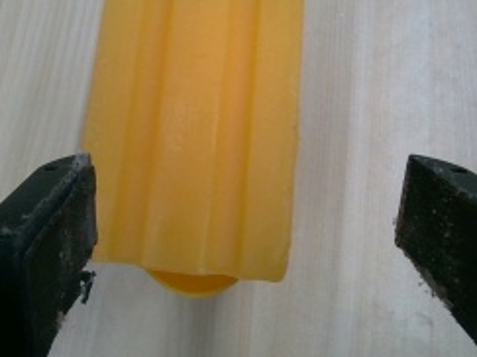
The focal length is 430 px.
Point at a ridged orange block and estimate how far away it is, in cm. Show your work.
Pixel: (191, 134)
Endpoints: (87, 124), (297, 133)
Span in pixels = √((297 - 87)² + (133 - 124)²) = 210 px
True span ≈ 6.9 cm
Distance from the camera = focal length × true span / span in pixels = 430 × 6.9 / 210 = 14.1 cm
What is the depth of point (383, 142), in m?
0.217
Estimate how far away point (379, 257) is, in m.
0.206
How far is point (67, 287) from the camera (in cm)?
8.2
